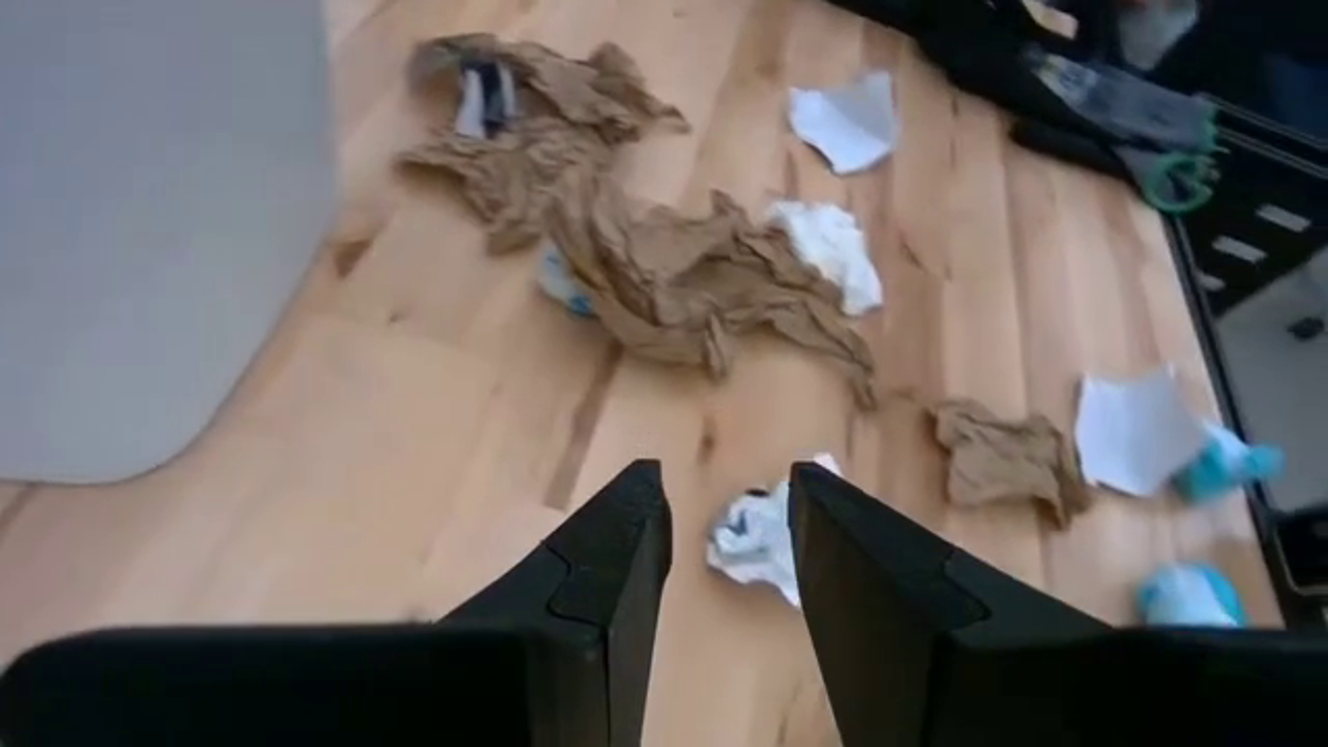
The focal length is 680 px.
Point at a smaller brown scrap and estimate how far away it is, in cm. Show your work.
Location: (1011, 455)
Edge pixels: (944, 447), (1082, 479)
Size in pixels = √((1082 − 944)² + (479 − 447)²) = 142 px
True size ≈ 7.1 cm
Distance from the camera = focal length × true size / size in pixels = 680 × 7.1 / 142 = 34.0 cm
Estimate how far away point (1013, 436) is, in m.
0.345
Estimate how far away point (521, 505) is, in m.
0.273
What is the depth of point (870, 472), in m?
0.326
